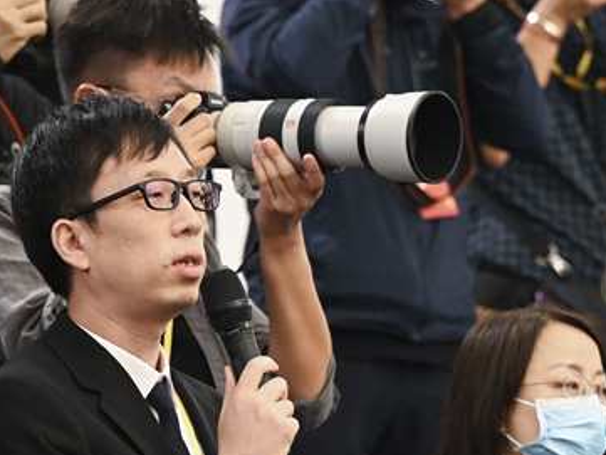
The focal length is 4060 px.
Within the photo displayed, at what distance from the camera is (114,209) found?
17.3ft

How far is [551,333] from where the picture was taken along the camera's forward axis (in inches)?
246

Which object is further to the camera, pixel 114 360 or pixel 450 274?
pixel 450 274

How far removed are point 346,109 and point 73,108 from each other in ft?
1.25

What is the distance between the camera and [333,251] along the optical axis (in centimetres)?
727

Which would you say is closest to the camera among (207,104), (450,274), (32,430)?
(32,430)

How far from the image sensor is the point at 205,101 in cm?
596

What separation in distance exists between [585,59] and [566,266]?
0.68m

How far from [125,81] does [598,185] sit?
7.52ft

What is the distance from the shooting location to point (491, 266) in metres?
8.06

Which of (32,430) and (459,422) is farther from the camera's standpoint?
(459,422)

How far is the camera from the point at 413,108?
17.6ft

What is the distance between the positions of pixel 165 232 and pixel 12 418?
16.6 inches

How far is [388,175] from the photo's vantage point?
5450 millimetres

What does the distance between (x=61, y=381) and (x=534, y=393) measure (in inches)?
48.6

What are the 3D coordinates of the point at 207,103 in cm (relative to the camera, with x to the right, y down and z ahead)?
(-14, -18, 595)

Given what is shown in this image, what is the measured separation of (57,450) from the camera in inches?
194

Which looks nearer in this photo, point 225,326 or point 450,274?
point 225,326

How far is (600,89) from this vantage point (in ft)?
28.1

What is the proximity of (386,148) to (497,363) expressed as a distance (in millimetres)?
874

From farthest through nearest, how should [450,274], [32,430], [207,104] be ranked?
[450,274] → [207,104] → [32,430]

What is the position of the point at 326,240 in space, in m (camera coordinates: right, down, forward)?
(0.04, 0.02, 7.29)

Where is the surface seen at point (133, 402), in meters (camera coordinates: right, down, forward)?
(-0.22, 0.22, 5.17)
